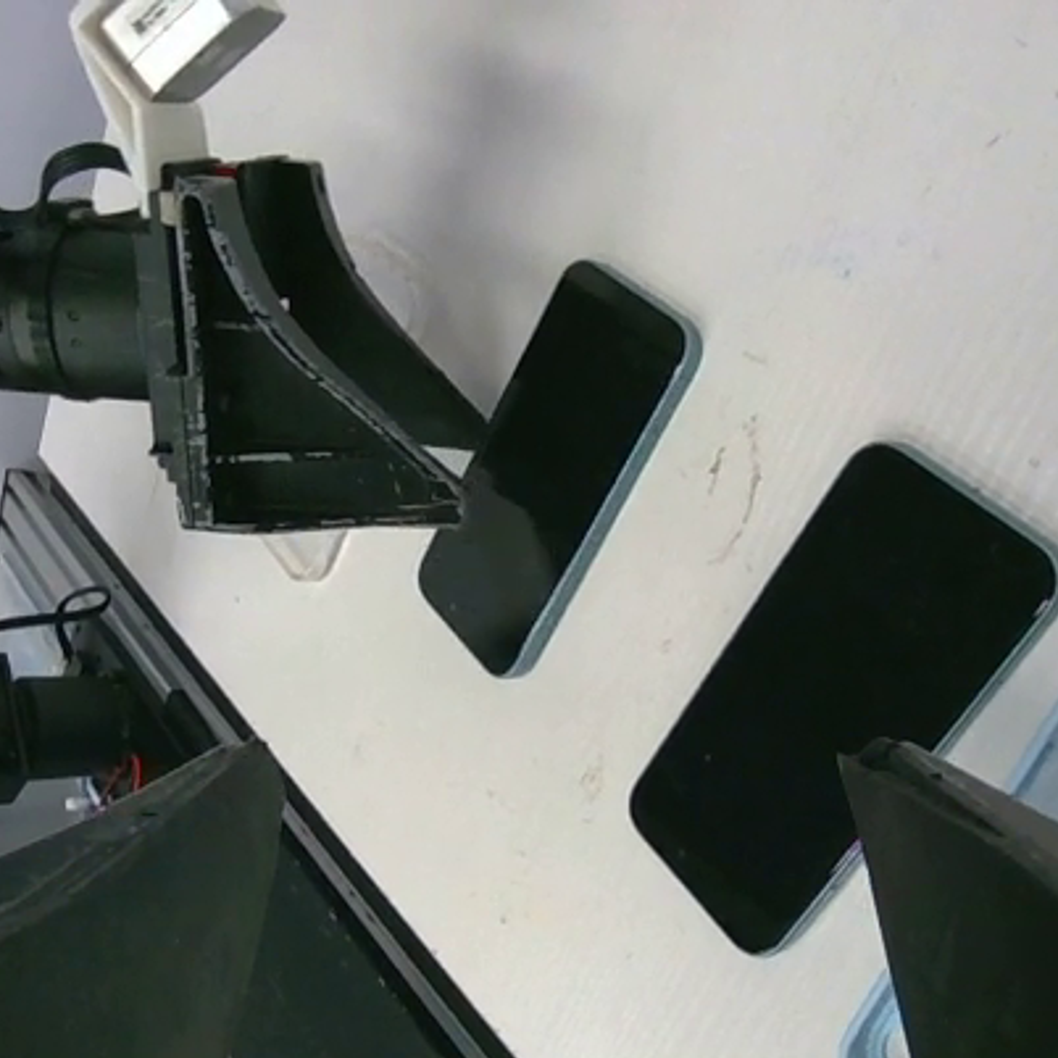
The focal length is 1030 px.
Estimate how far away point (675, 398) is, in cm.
34.1
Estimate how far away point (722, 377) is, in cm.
32.9
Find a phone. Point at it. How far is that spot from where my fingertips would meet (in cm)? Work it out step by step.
Where the fingertips would meet: pixel (567, 760), depth ≈ 14.9 cm
Phone: pixel (904, 598), depth ≈ 27.6 cm
Forward = object depth - fingertip depth = 27.6 - 14.9 = 12.7 cm
Right of the fingertips ≈ 8.9 cm
Down from the fingertips ≈ -2.9 cm
Straight-line distance = √(forward² + right² + down²) = √(12.7² + 8.9² + (-2.9)²) = 15.8 cm
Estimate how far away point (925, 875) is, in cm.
12.3
